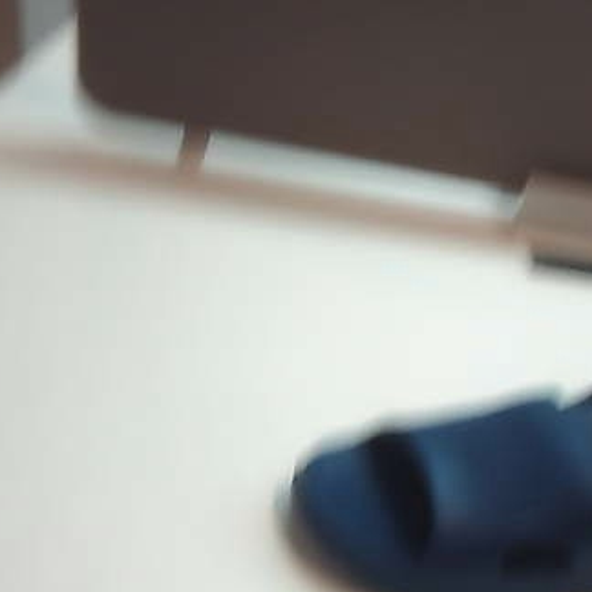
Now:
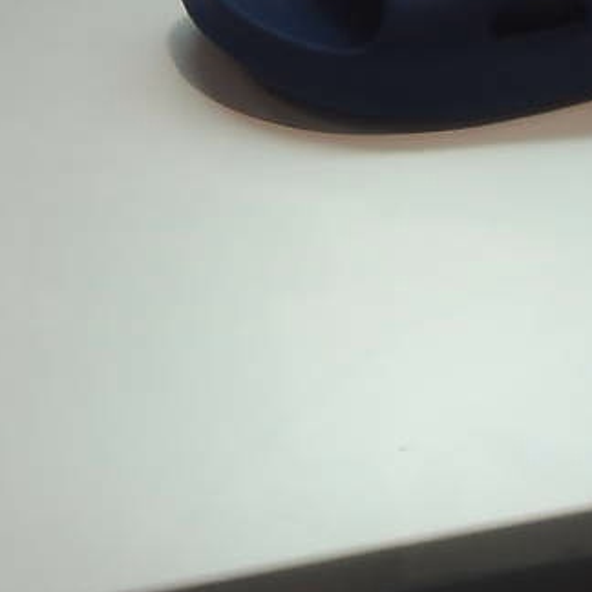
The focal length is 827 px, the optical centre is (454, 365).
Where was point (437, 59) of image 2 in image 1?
[460, 576]
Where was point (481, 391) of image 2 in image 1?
out of view
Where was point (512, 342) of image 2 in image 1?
out of view
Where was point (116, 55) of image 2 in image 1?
[234, 511]
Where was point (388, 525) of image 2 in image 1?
out of view
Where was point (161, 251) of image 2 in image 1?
out of view
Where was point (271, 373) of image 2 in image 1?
out of view
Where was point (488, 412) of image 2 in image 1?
out of view
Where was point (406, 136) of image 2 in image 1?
out of view
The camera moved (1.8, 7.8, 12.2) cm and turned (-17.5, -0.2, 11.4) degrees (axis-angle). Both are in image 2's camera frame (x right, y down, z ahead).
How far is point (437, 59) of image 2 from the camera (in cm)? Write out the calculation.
Same point in image 1: (460, 576)
Lens distortion: small
Corrected for the turn = (460, 576) rotated by (17.5, 0.2, -11.4) degrees = (478, 315)
Disparity in y = 315 - 59 = 256 px
Pixels from centre = 315 - 365 = -50 px
Depth = (focal length * move down - pixels from centre * move ahead) / disparity = (827 * 7.8 - (-50) * 12.2) / 256 = (6450.6 - (-610)) / 256 = 7060.6 / 256 = 27.6 cm
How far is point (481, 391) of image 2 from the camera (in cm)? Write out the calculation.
Same point in image 1: out of view, so can't triangulate
Depth by eye: about 21.3 cm
